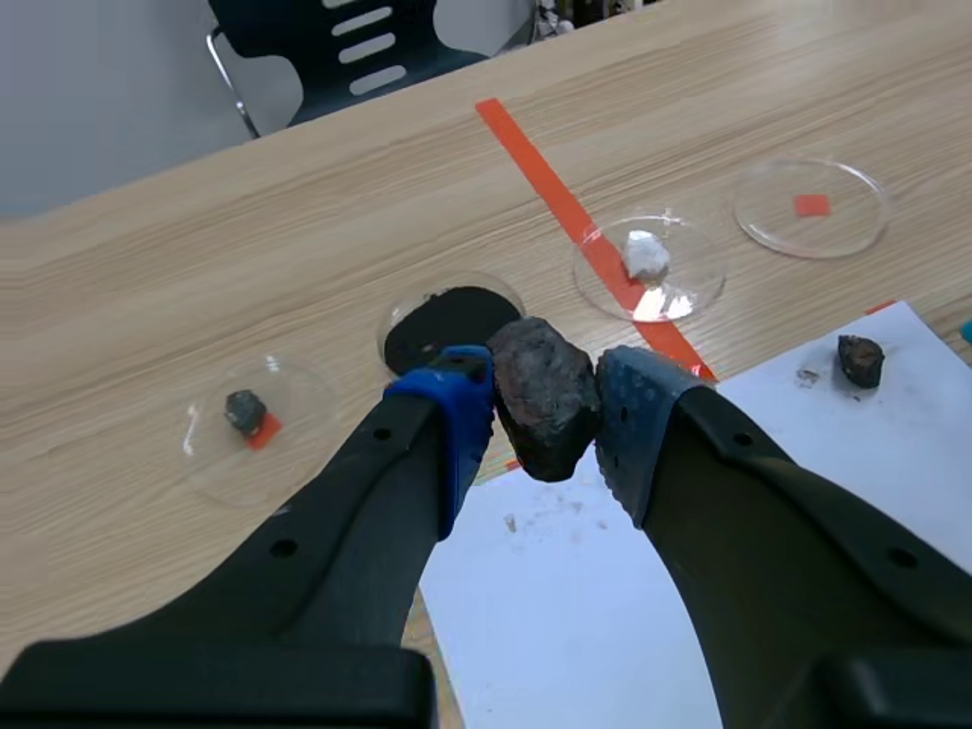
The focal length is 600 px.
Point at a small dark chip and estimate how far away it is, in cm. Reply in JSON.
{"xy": [861, 357], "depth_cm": 29.4}
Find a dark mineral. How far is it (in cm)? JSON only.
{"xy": [549, 401], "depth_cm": 12.8}
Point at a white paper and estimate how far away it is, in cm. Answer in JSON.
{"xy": [562, 623], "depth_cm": 25.9}
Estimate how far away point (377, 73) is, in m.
1.125
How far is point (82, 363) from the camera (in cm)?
38.7
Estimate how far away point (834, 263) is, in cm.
35.4
